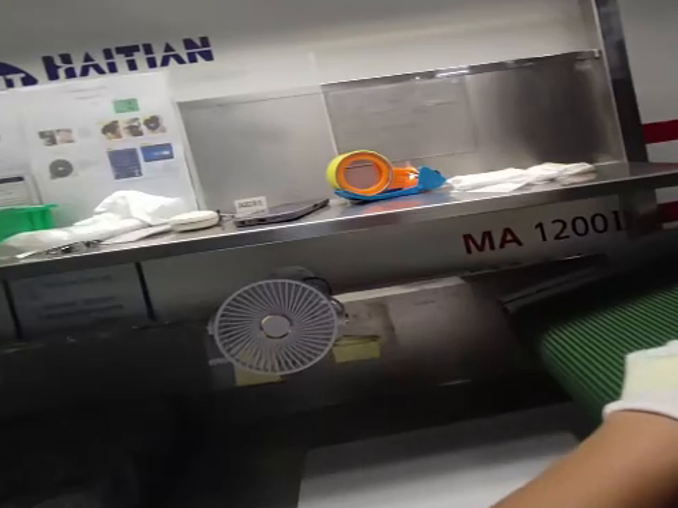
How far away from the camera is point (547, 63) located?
0.58m

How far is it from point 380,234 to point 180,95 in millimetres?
438

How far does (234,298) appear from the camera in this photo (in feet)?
1.90

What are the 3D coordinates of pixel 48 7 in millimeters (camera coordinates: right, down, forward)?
(-466, -514, 619)

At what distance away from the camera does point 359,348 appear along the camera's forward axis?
2.432 ft

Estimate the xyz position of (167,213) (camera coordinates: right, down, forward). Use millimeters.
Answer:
(-232, -76, 603)

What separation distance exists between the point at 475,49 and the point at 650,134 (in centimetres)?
33.8

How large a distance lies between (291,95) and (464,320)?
0.54 meters

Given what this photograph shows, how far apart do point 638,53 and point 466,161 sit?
1.169ft

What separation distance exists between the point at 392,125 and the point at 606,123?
0.34 meters

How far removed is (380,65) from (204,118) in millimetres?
291

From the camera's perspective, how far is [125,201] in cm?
61.9

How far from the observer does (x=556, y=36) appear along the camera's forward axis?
57.0 centimetres

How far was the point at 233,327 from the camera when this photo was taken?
584mm

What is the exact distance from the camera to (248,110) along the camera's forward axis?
0.61 m

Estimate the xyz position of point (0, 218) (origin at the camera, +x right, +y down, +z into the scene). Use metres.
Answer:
(-0.426, -0.064, 0.579)

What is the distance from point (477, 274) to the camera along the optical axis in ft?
2.55

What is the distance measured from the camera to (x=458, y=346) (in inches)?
28.53
